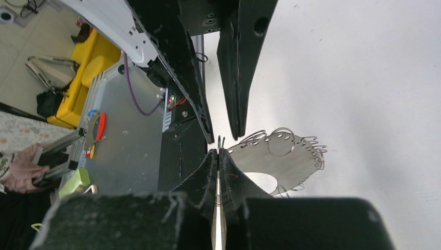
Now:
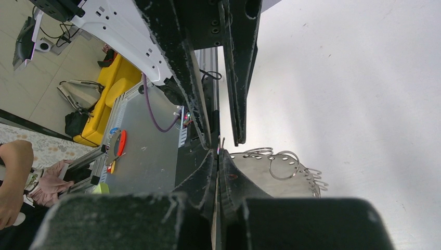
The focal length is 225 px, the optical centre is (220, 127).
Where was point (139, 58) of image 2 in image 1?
[120, 36]
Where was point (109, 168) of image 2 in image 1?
[89, 152]
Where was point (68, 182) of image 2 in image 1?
[43, 166]
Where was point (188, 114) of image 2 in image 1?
[172, 97]
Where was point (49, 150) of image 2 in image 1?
[20, 132]
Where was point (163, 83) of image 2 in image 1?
[147, 65]
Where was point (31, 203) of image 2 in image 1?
[2, 190]
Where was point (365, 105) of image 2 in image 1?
[354, 93]
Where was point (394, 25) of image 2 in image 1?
[386, 11]
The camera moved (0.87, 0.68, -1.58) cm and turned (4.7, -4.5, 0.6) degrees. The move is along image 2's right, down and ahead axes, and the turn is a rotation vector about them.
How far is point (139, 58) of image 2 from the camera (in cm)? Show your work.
Match in image 1: (120, 36)
Lens distortion: small
Corrected for the turn = (120, 36) rotated by (-4.7, 4.5, -0.6) degrees = (142, 60)
Disparity in x = 142 - 139 = 3 px, too small to triangulate
Estimated depth ≈ 46.6 cm
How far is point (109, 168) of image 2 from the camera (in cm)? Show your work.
Match in image 1: (89, 152)
Lens distortion: small
Corrected for the turn = (89, 152) rotated by (-4.7, 4.5, -0.6) degrees = (111, 171)
Disparity in y = 171 - 168 = 3 px, too small to triangulate
Estimated depth ≈ 74.7 cm
